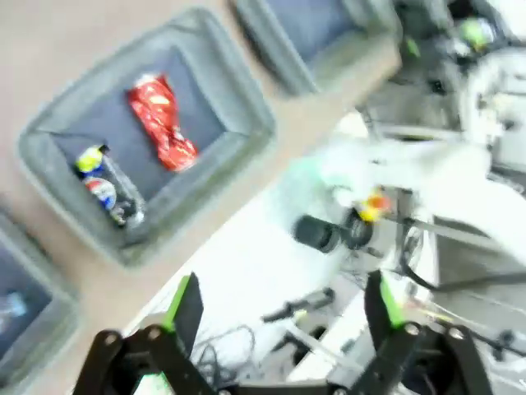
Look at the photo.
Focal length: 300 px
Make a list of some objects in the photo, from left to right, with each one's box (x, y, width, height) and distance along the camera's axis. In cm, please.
1. gray fabric bin: [0, 213, 79, 182]; 30.2 cm
2. gray fabric bin: [19, 8, 256, 259]; 42.6 cm
3. red crushed can: [127, 75, 71, 97]; 32.8 cm
4. gray fabric bin: [235, 0, 163, 95]; 48.7 cm
5. black cylinder: [294, 215, 46, 38]; 74.7 cm

